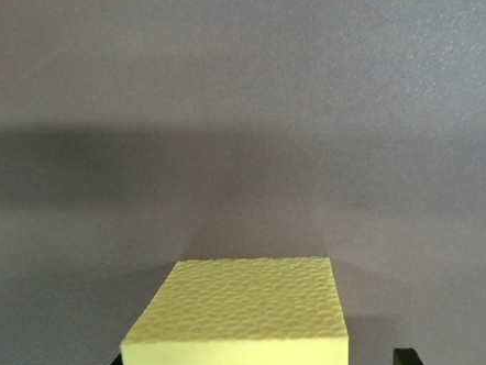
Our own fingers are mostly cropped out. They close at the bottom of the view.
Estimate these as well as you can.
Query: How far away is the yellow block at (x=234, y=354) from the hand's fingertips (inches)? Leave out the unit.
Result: 2.3
